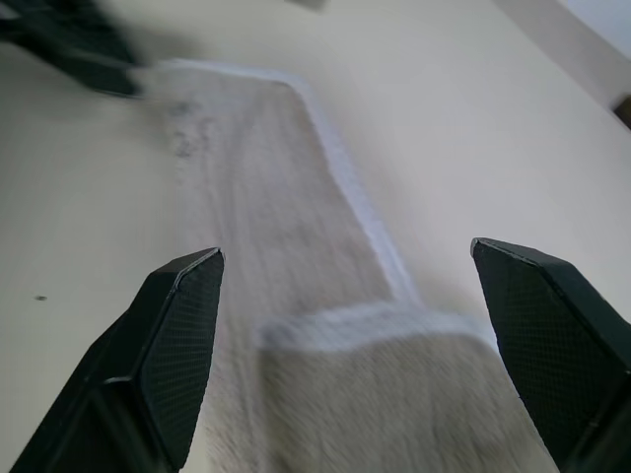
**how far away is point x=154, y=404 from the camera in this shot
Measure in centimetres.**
Looks like 6.1cm.

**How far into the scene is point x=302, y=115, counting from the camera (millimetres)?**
Close to 265mm.

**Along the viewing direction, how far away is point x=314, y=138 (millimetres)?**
Its depth is about 254mm.

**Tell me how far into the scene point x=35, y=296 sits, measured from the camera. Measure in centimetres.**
It's 15.4cm away.

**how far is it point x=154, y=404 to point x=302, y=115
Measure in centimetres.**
Looks like 23.2cm.

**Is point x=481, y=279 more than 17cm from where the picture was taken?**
No.

